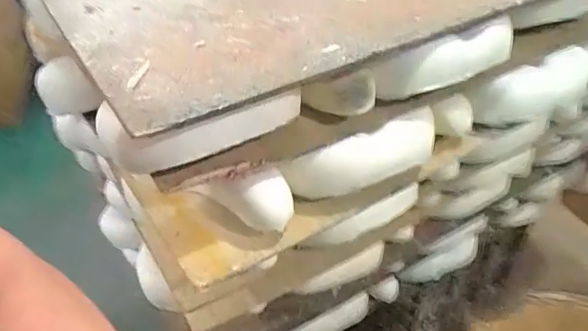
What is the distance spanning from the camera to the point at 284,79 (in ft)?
1.351

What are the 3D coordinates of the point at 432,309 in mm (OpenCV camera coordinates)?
(346, 359, 1252)

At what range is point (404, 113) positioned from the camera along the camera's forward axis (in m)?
0.547

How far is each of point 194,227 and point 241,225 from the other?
0.050 meters

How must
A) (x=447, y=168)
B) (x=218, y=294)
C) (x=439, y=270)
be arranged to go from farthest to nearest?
(x=439, y=270) > (x=447, y=168) > (x=218, y=294)

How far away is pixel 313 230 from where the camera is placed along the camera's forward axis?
516 mm

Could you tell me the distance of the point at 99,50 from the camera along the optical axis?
0.475 m

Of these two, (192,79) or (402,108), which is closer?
(192,79)

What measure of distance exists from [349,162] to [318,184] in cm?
3.9

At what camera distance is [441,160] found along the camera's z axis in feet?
1.947

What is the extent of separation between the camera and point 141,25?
517 mm

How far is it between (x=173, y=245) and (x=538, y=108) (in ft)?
1.489

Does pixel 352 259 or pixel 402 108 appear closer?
pixel 402 108

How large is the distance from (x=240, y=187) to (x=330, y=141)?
10.2 cm

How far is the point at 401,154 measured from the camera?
53.6 centimetres

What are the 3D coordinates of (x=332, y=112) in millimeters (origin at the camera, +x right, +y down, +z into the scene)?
(39, -54, 508)

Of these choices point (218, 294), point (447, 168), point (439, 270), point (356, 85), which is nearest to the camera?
point (356, 85)

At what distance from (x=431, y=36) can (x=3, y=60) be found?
1.697 m

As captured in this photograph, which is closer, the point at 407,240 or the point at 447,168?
the point at 447,168

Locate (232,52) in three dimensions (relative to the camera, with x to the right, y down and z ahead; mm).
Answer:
(-57, -105, 466)

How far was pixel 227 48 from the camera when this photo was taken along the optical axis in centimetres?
47.1

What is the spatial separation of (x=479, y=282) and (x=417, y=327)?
20.1 centimetres

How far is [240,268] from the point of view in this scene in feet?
1.564
